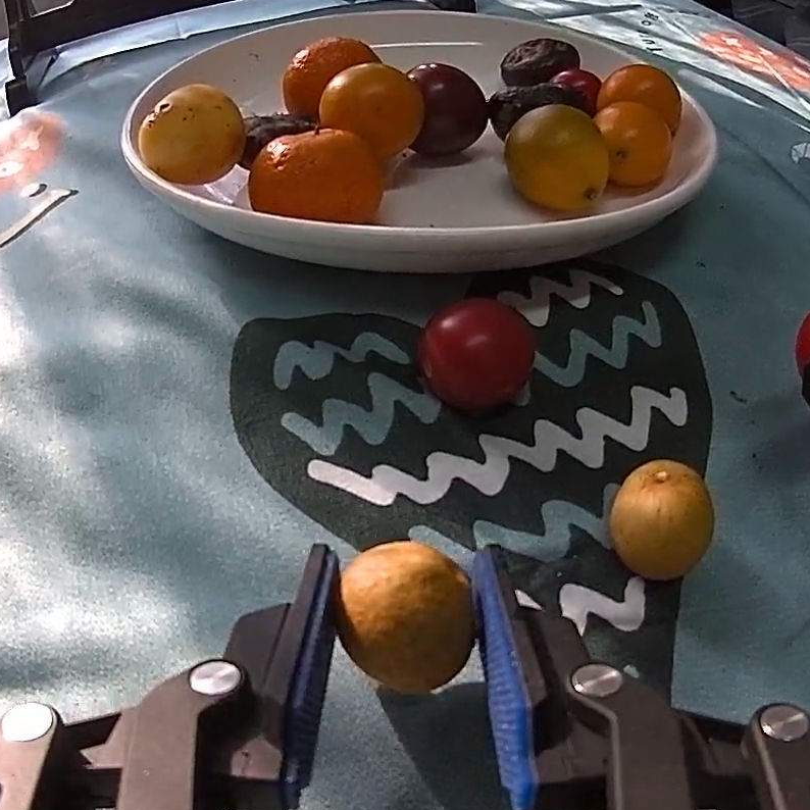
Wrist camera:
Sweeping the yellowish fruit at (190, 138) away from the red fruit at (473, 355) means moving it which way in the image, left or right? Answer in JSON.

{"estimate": "left"}

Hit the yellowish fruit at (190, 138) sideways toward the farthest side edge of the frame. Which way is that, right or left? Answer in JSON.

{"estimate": "right"}

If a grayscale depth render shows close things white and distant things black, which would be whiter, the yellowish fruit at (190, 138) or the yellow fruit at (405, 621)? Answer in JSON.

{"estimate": "the yellow fruit"}

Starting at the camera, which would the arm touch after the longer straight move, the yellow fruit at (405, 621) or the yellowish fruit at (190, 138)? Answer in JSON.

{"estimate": "the yellowish fruit"}

